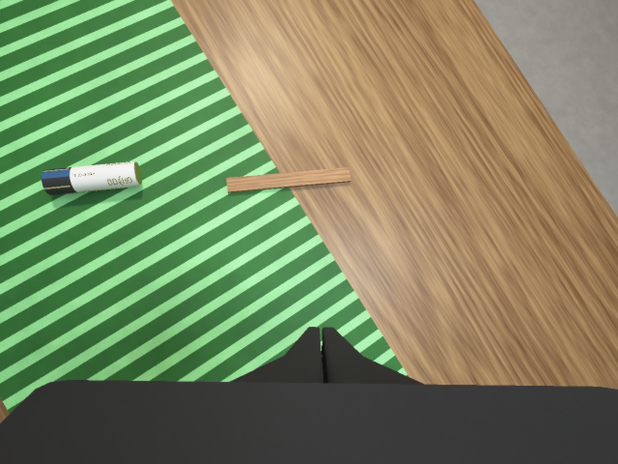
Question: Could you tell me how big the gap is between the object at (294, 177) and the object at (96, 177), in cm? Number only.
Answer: 7.2

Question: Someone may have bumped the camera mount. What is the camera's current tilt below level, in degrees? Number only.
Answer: 78

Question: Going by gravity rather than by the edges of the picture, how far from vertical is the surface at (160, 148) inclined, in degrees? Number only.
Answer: 90

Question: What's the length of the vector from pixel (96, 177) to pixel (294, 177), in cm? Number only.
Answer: 16.5

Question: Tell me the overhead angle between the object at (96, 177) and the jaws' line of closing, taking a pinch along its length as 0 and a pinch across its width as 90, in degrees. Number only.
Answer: 10

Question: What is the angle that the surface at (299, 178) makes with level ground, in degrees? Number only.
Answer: 0

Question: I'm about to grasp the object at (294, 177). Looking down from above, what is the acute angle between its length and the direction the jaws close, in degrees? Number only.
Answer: 8

